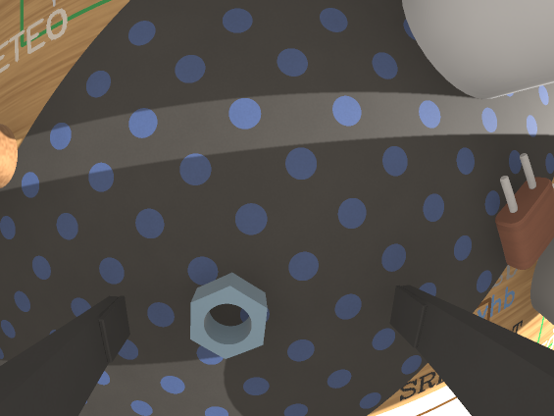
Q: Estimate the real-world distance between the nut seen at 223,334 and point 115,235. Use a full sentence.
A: The Euclidean distance from the nut seen at 223,334 to point 115,235 measures 2.2 in.
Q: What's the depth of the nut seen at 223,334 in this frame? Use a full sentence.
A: In camera coordinates, the nut seen at 223,334 has a depth of 4.0 in.
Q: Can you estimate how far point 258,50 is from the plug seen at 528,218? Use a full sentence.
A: A straight line from the plug seen at 528,218 to point 258,50 would be 5.2 in long.
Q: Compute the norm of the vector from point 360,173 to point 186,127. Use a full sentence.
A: As the crow flies, point 360,173 to point 186,127 is 2.6 in.
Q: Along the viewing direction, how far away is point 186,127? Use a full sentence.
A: Point 186,127 sits 3.9 in from the camera.
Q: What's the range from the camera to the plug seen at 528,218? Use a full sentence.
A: The distance from the camera to the plug seen at 528,218 is 3.9 in.
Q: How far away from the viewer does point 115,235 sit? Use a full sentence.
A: Relative to the camera, point 115,235 sits at a depth of 3.9 in.
